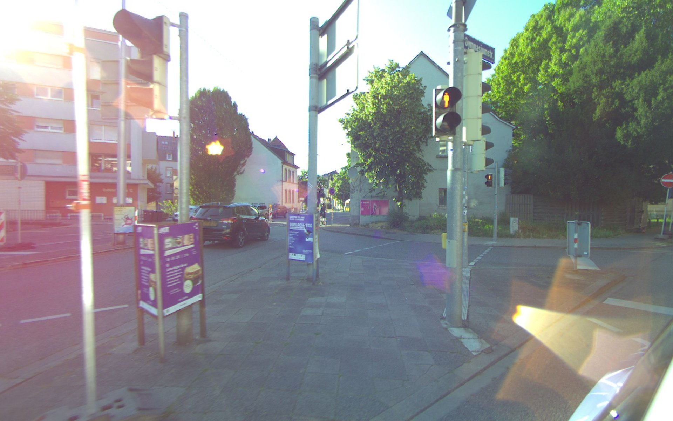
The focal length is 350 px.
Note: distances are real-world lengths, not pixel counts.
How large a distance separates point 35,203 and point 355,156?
27186 millimetres

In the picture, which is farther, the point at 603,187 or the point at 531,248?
the point at 603,187

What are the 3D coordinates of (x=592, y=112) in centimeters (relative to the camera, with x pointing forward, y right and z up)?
(1770, 1326, 462)

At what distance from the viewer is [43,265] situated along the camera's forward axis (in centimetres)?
816

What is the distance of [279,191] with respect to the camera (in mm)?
51100

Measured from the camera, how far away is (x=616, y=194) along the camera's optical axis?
17.5 metres

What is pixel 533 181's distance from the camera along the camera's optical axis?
21232 millimetres

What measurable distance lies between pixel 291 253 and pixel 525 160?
769 inches

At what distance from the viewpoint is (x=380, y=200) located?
78.6 feet

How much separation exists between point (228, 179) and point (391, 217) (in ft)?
99.4

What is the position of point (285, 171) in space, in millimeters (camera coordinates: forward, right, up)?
(53966, -7229, 5189)

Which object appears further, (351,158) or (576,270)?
(351,158)

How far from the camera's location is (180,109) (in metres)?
3.70

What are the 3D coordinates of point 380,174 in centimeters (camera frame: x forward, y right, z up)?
(2099, 293, 183)

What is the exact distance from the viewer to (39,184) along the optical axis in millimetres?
29340

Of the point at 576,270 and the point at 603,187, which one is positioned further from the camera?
the point at 603,187

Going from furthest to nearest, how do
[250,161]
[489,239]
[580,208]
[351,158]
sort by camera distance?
[250,161]
[351,158]
[580,208]
[489,239]

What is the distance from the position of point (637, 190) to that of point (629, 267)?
43.0 ft

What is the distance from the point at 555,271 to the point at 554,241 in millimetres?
8019

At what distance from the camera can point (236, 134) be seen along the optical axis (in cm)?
4325

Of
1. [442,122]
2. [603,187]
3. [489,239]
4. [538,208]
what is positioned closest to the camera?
[442,122]

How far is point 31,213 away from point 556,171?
38.7m

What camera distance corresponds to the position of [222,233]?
11.8 m
